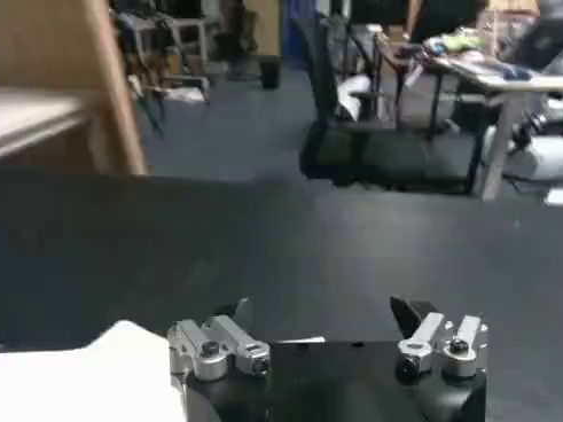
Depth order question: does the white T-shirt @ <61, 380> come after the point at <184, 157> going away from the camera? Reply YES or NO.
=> NO
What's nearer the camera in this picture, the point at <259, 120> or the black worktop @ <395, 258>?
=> That would be the black worktop @ <395, 258>.
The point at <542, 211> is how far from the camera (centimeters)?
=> Somewhere near 48.0 centimetres.
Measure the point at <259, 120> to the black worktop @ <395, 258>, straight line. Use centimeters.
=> About 379.6 centimetres.
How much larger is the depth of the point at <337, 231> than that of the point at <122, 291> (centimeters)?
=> About 8.4 centimetres further away.
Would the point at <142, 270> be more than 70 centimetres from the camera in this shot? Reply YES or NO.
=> NO
